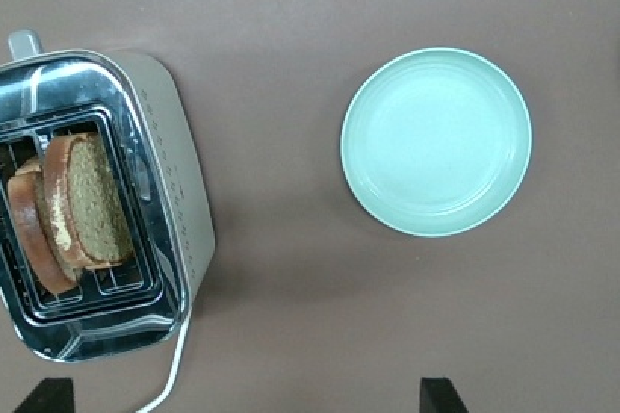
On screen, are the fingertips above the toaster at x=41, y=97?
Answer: no
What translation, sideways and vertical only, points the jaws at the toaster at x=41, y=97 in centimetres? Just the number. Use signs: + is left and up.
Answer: 17.5, 8.9
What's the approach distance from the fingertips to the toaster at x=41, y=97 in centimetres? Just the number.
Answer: 28.7
